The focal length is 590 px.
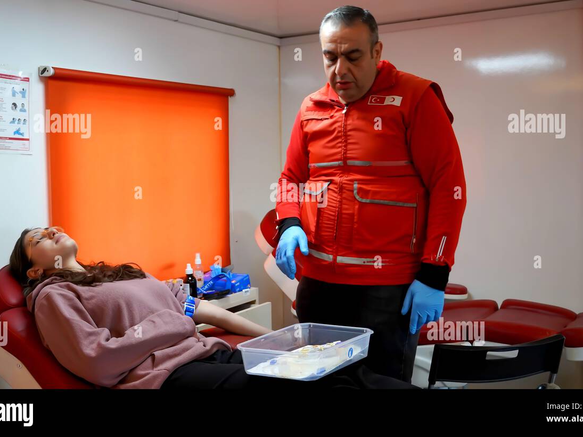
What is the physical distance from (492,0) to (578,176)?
107 cm

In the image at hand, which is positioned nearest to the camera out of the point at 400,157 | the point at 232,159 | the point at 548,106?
the point at 400,157

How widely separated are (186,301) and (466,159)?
1.82 m

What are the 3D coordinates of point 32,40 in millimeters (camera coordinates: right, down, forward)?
(-1163, -800, 2661)

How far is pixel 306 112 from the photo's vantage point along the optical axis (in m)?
1.85

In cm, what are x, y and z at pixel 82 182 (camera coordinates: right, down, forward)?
(-102, -18, 290)

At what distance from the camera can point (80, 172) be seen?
2.89m

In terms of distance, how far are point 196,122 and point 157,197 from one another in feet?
1.71

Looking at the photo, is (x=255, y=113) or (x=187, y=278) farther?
(x=255, y=113)

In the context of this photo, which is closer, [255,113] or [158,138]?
[158,138]

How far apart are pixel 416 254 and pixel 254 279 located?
2286 millimetres

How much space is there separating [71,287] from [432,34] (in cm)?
246

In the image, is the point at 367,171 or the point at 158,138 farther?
the point at 158,138

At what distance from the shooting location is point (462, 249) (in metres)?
3.44

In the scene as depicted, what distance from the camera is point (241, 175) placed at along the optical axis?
3.78 meters

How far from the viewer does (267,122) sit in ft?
12.9

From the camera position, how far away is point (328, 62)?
66.4 inches

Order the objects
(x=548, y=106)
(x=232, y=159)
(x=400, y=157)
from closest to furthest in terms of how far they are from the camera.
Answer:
1. (x=400, y=157)
2. (x=548, y=106)
3. (x=232, y=159)

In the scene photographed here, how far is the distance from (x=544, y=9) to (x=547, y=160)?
799 millimetres

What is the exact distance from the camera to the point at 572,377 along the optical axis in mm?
3072

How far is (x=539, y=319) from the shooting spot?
2821mm

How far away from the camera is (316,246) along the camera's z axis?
1776 millimetres

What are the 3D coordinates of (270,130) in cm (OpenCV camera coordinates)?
(-14, -59, 396)
